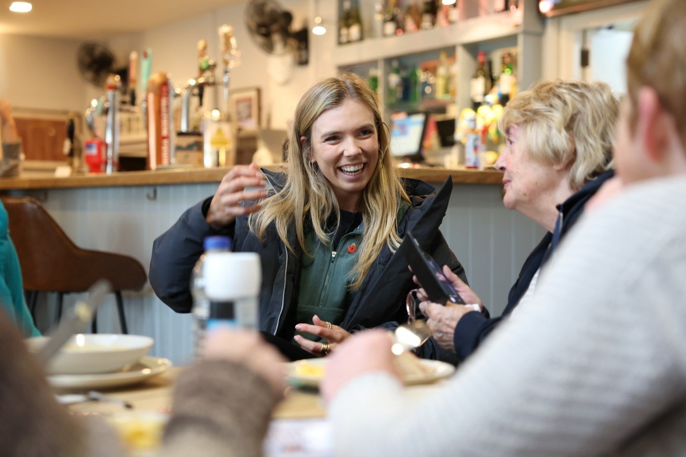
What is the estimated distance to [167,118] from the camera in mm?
3973

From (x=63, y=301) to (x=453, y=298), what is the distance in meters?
2.97

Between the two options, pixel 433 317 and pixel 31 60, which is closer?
pixel 433 317

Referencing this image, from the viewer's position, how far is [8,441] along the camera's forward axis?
0.57 metres

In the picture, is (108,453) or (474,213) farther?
(474,213)

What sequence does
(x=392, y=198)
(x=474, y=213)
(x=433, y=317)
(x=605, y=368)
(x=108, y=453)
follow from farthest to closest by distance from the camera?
(x=474, y=213), (x=392, y=198), (x=433, y=317), (x=108, y=453), (x=605, y=368)

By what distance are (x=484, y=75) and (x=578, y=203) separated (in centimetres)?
392

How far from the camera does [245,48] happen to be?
741 centimetres

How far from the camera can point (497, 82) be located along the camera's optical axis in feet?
16.9

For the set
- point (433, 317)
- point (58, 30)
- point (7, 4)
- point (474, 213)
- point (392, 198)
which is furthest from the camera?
point (58, 30)

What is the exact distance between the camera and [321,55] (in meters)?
6.56

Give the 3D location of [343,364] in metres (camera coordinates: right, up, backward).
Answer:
(0.00, -0.12, -0.72)

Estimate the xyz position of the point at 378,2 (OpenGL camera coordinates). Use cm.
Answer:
(26, 168, -591)

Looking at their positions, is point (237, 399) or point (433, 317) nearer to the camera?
point (237, 399)

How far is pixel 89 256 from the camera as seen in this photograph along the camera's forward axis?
336 centimetres

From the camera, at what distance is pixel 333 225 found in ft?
7.01

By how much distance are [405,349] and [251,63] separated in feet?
21.0

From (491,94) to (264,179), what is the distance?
3.04m

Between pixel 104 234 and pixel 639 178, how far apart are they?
3.29m

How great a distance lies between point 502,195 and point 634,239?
237cm

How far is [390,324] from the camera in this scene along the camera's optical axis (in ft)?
6.37

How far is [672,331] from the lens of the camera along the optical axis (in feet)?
1.84

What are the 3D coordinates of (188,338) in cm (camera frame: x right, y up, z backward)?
(-61, -44, -316)
